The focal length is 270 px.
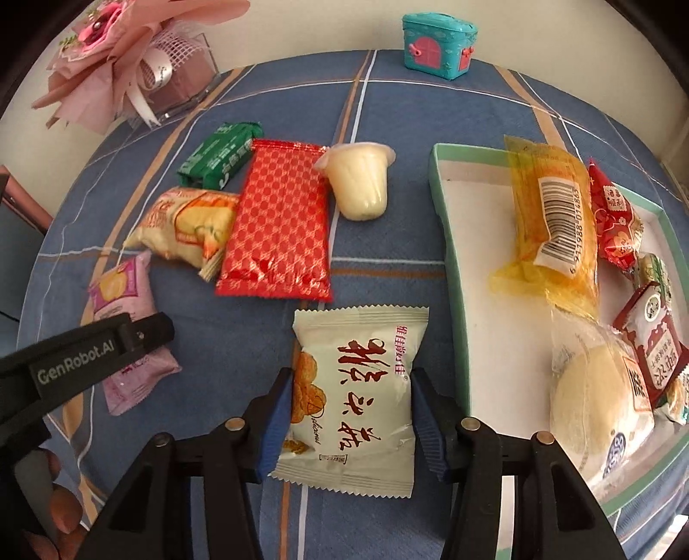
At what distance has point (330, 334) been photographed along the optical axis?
10.7cm

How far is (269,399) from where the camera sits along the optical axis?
0.281 feet

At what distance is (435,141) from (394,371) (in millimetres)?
175

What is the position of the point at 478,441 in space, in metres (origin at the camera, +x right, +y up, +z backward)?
(0.038, -0.041, -0.063)

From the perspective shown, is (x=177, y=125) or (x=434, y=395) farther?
(x=177, y=125)

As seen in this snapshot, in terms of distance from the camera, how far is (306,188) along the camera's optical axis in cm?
15.0

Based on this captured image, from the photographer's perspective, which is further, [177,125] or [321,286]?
[177,125]

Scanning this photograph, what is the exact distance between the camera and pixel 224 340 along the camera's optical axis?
0.136 metres

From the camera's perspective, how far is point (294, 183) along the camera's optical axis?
0.148 metres

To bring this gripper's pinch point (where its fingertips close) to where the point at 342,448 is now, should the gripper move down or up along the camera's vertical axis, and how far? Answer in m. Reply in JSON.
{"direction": "down", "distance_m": 0.018}

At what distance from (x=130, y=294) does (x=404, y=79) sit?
12.78 inches

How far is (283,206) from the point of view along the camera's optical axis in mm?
141

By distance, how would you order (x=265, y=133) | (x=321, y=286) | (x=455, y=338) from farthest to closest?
(x=265, y=133) > (x=321, y=286) > (x=455, y=338)

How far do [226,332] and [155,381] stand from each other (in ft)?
0.173

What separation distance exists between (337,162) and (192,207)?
92mm

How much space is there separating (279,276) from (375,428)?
3.33 inches

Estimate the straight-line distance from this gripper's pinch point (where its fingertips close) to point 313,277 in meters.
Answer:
0.053

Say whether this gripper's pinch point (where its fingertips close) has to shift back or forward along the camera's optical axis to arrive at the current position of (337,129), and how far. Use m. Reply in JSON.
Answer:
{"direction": "forward", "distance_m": 0.055}

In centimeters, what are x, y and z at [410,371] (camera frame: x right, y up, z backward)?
(2.6, -2.9, -10.6)

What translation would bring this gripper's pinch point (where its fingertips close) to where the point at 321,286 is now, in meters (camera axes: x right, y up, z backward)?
(-0.015, 0.045, -0.006)

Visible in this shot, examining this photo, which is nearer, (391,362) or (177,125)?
(391,362)

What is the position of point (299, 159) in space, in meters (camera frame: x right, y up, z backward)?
(-0.033, 0.096, -0.156)

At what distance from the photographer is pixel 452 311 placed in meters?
0.123

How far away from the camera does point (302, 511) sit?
101 millimetres

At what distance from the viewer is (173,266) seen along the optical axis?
0.519ft

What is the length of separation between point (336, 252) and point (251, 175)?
7.3cm

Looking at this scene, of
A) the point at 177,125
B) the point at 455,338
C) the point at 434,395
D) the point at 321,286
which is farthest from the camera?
the point at 177,125
